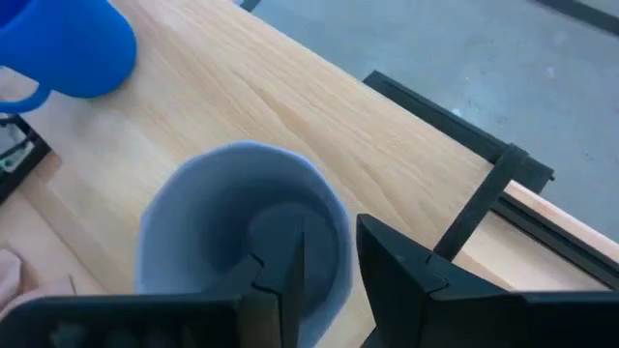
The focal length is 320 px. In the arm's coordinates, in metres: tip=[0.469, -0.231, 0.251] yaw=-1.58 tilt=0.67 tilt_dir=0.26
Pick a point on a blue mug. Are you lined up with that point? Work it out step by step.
Blue mug: pixel (68, 38)
Spot straight below the gripper: (356, 244)
Error right in the image ≈ -0.190 m
Error up in the image ≈ 0.137 m
Image right, in the arm's axes = (cos(yaw), sin(yaw)) = (cos(-1.58), sin(-1.58)) = (-0.009, -1.000)
Image up, in the arm's axes = (-sin(yaw), cos(yaw)) = (1.000, -0.009)
Move = error right × image right + error up × image up = -0.190 × (-0.009, -1.000) + 0.137 × (1.000, -0.009) = (0.139, 0.189) m
Target = tip + move = (0.469, -0.231) + (0.139, 0.189) = (0.608, -0.042) m
Length of the move = √(0.139² + 0.189²) = 0.235 m
Lined up (within 0.02 m)? 0.235 ≥ 0.02, so no
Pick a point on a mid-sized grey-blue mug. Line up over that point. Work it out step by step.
Mid-sized grey-blue mug: pixel (248, 188)
Spot straight below the gripper: (356, 244)
Error right in the image ≈ -0.046 m
Error up in the image ≈ 0.022 m
Image right, in the arm's axes = (cos(yaw), sin(yaw)) = (cos(-1.58), sin(-1.58)) = (-0.009, -1.000)
Image up, in the arm's axes = (-sin(yaw), cos(yaw)) = (1.000, -0.009)
Move = error right × image right + error up × image up = -0.046 × (-0.009, -1.000) + 0.022 × (1.000, -0.009) = (0.022, 0.046) m
Target = tip + move = (0.469, -0.231) + (0.022, 0.046) = (0.491, -0.185) m
Length of the move = √(0.022² + 0.046²) = 0.051 m
Lined up to begin with (within 0.02 m)? 0.051 ≥ 0.02, so no
